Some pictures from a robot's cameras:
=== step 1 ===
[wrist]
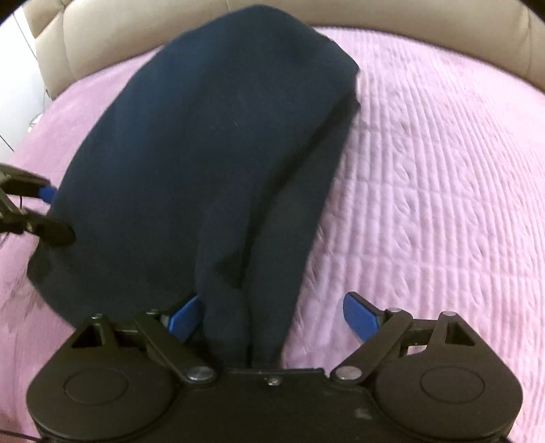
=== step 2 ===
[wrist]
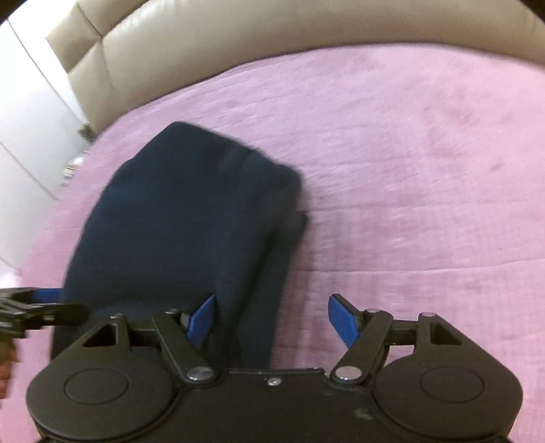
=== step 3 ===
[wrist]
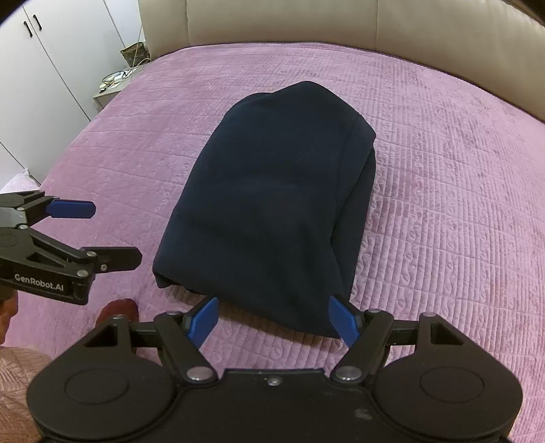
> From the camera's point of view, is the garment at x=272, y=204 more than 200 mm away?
Yes
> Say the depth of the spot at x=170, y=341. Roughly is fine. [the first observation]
Estimated at 68 mm.
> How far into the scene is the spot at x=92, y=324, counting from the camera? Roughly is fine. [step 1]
The spot at x=92, y=324 sits about 70 mm away.
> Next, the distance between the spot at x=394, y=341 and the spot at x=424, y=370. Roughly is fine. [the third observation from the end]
Estimated: 17 mm.
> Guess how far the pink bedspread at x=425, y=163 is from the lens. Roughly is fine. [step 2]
221 mm.
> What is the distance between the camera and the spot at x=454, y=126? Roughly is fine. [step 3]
Estimated at 397 mm.
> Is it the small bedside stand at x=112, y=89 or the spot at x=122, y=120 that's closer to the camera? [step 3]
The closer one is the spot at x=122, y=120.
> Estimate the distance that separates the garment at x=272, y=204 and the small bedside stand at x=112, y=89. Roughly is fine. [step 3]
The distance is about 1384 mm.
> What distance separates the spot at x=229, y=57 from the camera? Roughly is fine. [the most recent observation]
I'd say 643 mm.
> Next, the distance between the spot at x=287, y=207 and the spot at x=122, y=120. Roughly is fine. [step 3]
Approximately 647 mm.
